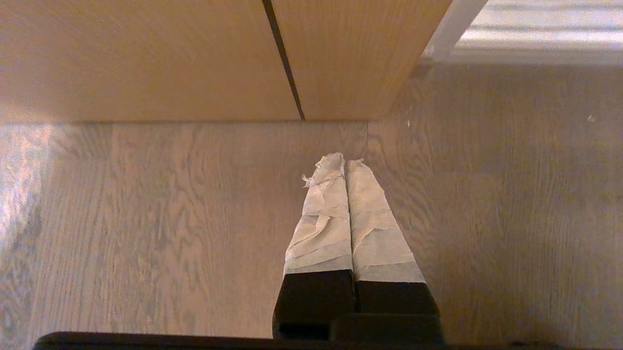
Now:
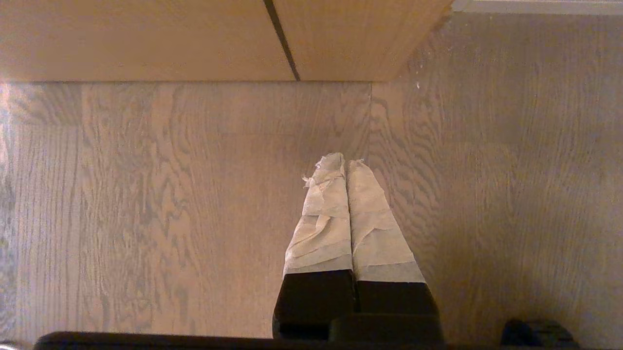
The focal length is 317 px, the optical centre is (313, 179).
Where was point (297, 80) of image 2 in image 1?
[302, 119]
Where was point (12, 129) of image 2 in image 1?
[48, 163]
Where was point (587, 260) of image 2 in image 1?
[580, 283]
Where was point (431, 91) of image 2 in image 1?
[421, 128]
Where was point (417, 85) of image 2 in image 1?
[408, 123]
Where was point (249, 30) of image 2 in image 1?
[265, 73]
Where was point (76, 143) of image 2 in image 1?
[103, 175]
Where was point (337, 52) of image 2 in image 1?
[336, 92]
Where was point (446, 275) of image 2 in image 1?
[445, 299]
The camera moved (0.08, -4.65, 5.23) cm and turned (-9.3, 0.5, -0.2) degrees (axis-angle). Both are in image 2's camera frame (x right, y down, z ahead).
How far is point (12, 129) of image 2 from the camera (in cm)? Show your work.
Same point in image 1: (48, 163)
Lens distortion: small
Corrected for the turn = (48, 163) rotated by (9.3, -0.5, 0.2) degrees = (37, 109)
Disparity in x = 37 - 12 = 25 px
Pixels from centre = 37 - 313 = -276 px
Depth = (focal length × move right - pixels from centre × move ahead) / disparity = (317 × 0.08 - (-276) × 5.23) / 25 = (25.36 - (-1443.48)) / 25 = 1468.84 / 25 = 58.8 cm
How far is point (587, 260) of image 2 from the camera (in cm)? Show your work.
Same point in image 1: (580, 283)
Lens distortion: small
Corrected for the turn = (580, 283) rotated by (9.3, -0.5, 0.2) degrees = (565, 229)
Disparity in y = 229 - 260 = -31 px
Pixels from centre = 229 - 179 = 50 px
Depth = (focal length × move down - pixels from centre × move ahead) / disparity = (317 × (-4.65) - 50 × 5.23) / (-31) = (-1474.05 - 261.5) / (-31) = -1735.55 / (-31) = 56.0 cm
